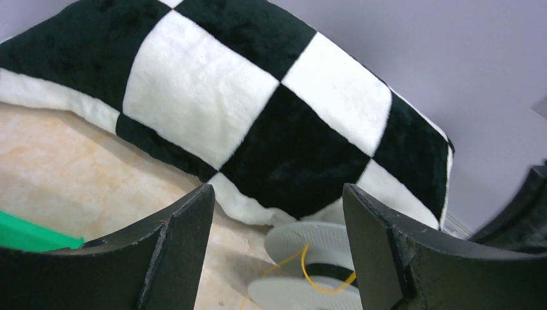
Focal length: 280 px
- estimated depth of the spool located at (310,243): 12.7 inches
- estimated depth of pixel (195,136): 13.6 inches
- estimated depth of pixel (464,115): 21.3 inches
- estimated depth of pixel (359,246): 4.7 inches
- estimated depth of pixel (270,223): 16.5 inches
